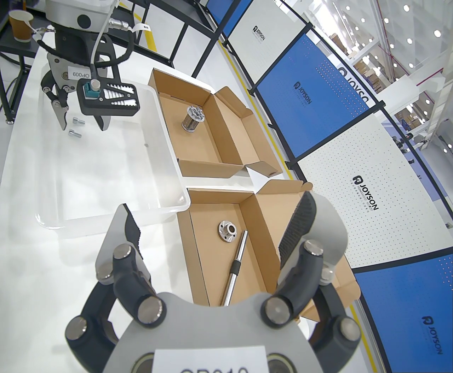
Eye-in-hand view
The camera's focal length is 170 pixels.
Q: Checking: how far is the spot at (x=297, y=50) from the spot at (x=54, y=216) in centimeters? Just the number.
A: 289.0
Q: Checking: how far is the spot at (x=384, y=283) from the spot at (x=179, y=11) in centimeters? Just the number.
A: 255.9
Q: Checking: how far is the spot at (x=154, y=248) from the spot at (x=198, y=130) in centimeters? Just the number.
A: 39.6
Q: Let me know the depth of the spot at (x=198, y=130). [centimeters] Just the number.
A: 57.2
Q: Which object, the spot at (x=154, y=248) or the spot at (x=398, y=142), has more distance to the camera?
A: spot at (x=398, y=142)
